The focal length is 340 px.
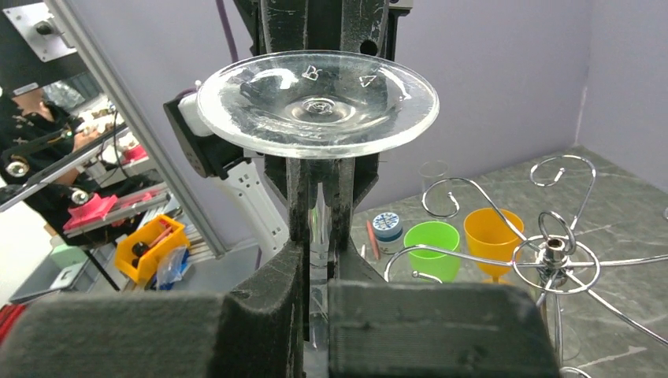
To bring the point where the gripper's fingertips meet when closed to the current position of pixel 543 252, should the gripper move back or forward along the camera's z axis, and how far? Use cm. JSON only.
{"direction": "forward", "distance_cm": 10.5}

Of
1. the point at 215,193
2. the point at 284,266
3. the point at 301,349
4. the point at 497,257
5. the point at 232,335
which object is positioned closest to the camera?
the point at 232,335

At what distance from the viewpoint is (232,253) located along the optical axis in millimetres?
916

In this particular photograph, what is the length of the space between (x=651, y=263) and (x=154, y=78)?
0.985m

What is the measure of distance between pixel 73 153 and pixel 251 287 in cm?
104.5

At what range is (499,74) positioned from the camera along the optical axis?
792 mm

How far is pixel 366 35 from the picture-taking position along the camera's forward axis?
15.0 centimetres

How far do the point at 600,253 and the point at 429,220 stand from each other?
0.330 m

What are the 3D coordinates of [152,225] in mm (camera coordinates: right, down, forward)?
(-556, 113, 1006)

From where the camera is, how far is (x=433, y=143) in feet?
2.826

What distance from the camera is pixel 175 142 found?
30.59 inches

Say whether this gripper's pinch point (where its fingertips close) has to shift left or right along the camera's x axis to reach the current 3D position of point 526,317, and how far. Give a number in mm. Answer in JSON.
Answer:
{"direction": "right", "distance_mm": 24}

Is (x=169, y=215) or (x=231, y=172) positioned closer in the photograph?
(x=231, y=172)

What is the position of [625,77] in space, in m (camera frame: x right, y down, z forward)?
(0.604, -0.232, 0.715)

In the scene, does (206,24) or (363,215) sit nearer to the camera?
(206,24)

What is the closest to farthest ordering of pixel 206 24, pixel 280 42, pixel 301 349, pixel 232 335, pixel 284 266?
pixel 232 335 → pixel 301 349 → pixel 284 266 → pixel 280 42 → pixel 206 24

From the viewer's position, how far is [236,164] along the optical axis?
530mm

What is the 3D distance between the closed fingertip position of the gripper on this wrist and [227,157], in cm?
41.0

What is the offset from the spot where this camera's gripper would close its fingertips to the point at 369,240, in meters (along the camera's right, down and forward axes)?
(0.074, 0.107, 0.660)

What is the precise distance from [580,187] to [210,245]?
0.908 meters

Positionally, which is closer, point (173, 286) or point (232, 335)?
point (232, 335)

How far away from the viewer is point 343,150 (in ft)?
0.303

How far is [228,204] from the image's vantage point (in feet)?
2.862

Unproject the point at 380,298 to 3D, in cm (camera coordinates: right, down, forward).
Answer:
(0.4, 1.1, 3.3)

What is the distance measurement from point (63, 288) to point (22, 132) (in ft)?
6.068

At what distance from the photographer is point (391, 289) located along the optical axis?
34 mm

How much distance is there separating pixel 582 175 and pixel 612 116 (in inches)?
5.85
